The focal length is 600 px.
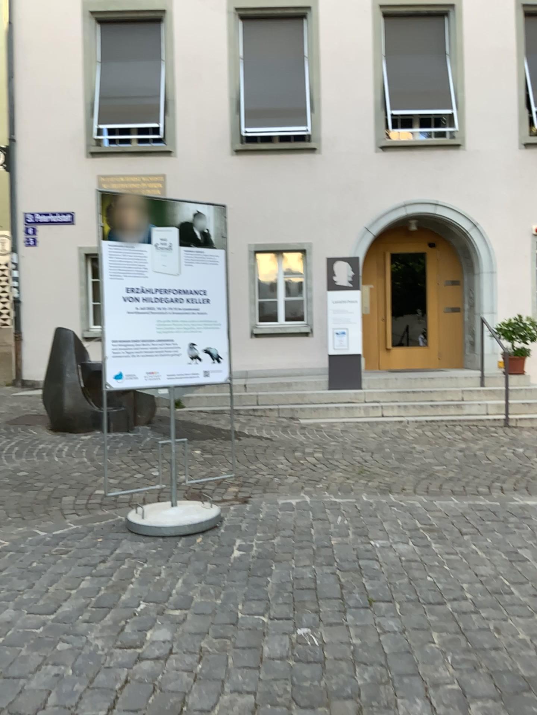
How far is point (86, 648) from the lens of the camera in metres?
2.40

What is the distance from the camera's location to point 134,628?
101 inches

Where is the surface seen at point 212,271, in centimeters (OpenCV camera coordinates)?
(-39, -56, 425)

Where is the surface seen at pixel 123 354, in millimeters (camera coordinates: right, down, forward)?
(-950, 33, 3934)

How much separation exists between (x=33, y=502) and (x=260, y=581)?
2.17 metres

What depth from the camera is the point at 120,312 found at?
393 centimetres

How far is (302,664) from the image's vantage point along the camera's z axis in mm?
2289

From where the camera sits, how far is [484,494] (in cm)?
490

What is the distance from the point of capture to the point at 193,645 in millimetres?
2428

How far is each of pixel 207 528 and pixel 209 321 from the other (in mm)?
1415

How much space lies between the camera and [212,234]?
4238 millimetres

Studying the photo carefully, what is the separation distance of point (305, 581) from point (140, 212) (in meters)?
2.55

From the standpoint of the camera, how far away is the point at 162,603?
2.81 meters

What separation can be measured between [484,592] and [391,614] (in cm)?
59

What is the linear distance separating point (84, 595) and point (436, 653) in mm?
1642

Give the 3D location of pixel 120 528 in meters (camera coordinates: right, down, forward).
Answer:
(-0.96, 1.16, 3.88)

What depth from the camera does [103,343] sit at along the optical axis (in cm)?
392
